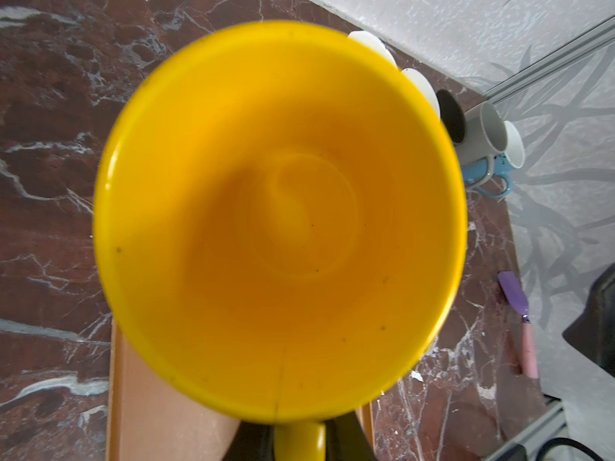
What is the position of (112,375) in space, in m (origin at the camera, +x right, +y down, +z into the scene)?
(-0.157, 0.108, 0.203)

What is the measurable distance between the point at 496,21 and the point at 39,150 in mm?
767

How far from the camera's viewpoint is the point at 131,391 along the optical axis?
0.216 metres

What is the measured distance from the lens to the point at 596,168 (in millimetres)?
581

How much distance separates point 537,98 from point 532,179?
19.0 cm

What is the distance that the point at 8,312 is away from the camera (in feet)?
0.623

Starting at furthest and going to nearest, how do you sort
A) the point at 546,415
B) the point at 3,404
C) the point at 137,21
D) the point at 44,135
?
the point at 546,415
the point at 137,21
the point at 44,135
the point at 3,404

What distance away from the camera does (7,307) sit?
19.0 centimetres

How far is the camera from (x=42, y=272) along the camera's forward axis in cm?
20.3

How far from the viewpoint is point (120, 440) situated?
8.14 inches

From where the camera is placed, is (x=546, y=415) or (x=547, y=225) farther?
(x=547, y=225)

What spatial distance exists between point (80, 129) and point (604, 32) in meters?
0.939

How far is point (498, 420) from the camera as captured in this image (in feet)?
1.584

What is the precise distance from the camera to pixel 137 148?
0.183 ft

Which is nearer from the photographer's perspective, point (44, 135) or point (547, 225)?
point (44, 135)

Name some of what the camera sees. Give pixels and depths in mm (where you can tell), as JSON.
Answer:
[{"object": "mug", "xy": [277, 215]}, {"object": "purple spatula", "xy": [516, 295], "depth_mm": 568}]

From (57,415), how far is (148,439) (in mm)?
69

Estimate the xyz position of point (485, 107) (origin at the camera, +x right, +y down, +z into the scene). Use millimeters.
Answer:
(284, -183, 418)
